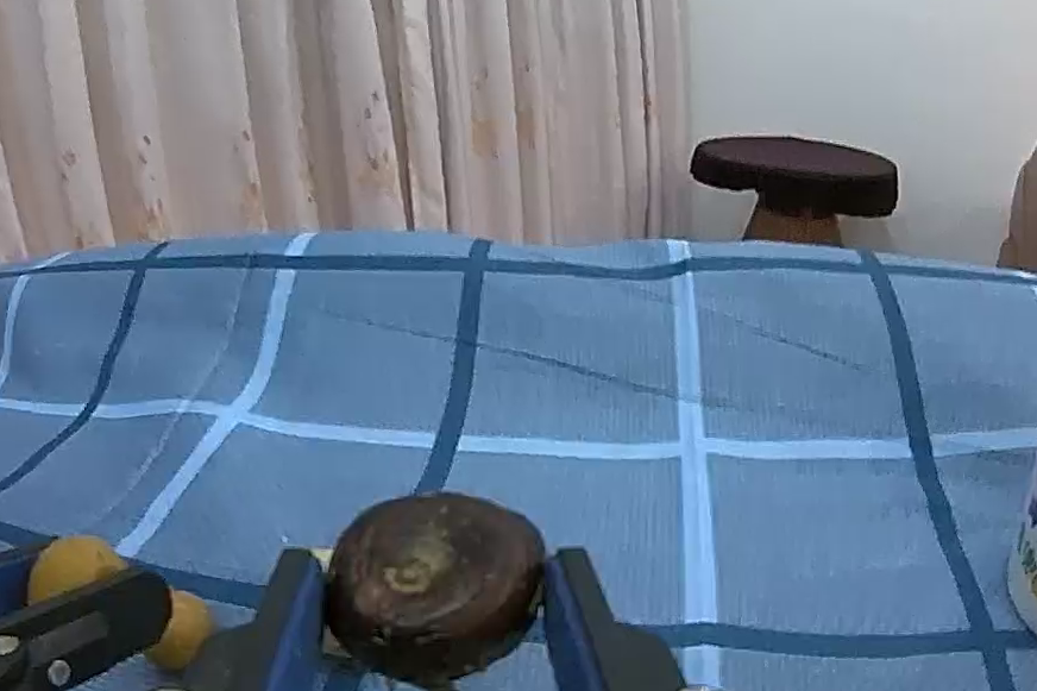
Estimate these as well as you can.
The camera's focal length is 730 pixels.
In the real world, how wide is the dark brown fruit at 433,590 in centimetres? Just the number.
3
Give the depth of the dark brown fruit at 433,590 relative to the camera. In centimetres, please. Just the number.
11
